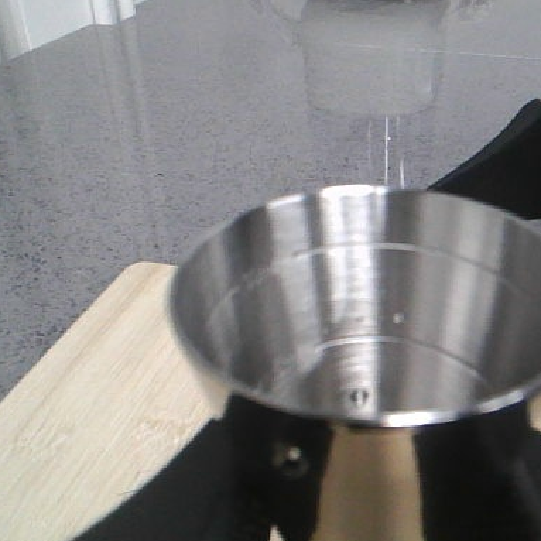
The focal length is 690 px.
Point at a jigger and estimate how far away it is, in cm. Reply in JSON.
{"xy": [372, 331], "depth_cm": 12.7}
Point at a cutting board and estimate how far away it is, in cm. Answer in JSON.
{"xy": [110, 404], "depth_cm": 27.1}
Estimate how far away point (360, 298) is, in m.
0.125
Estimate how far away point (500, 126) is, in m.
0.569
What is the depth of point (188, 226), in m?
0.424
